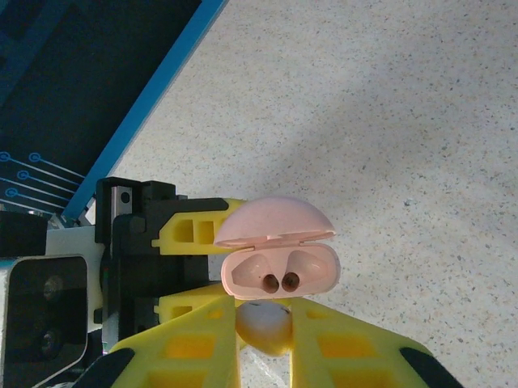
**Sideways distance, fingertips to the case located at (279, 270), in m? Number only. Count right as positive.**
+0.006

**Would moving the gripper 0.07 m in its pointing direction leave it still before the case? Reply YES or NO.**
NO

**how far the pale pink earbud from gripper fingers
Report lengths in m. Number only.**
0.011

